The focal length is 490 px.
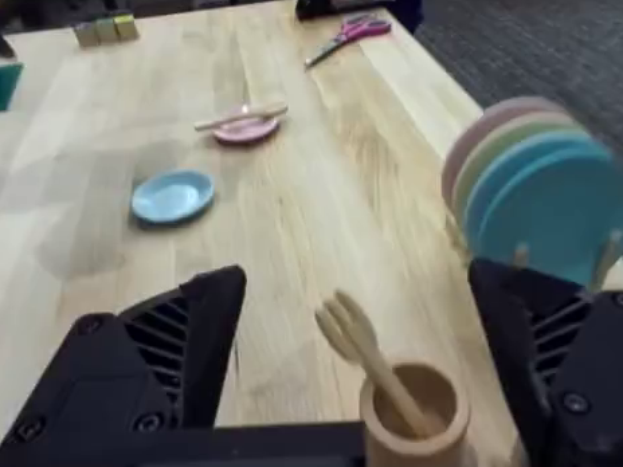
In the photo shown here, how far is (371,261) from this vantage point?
40.9cm

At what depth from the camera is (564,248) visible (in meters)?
0.319

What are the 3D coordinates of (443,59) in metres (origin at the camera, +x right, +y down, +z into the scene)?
(0.736, -0.970, 2.668)

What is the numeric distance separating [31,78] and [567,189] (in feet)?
2.522

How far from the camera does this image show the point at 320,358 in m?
0.345

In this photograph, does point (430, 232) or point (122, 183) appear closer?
point (430, 232)

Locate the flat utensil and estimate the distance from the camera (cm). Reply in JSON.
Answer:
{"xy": [241, 114], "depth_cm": 58.5}

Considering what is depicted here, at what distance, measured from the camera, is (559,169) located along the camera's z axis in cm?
28.8

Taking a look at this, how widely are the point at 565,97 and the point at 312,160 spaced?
2.169 metres

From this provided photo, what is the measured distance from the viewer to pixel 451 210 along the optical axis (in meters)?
0.378

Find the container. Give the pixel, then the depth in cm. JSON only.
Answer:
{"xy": [415, 455], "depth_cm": 23.6}

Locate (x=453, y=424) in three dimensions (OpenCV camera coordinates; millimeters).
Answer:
(71, 96, 243)

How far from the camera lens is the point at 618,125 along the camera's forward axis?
2.019 m

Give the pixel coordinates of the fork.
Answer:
(363, 353)

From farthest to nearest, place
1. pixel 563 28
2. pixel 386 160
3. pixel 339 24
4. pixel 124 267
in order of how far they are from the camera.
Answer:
pixel 563 28
pixel 339 24
pixel 386 160
pixel 124 267

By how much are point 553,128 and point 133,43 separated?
737 mm

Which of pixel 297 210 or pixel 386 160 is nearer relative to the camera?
pixel 297 210

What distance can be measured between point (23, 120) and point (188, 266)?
39.4 centimetres

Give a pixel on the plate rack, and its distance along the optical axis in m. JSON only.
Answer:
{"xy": [537, 193], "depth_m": 0.295}

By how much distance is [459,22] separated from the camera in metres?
3.045

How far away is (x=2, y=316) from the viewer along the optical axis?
16.21 inches
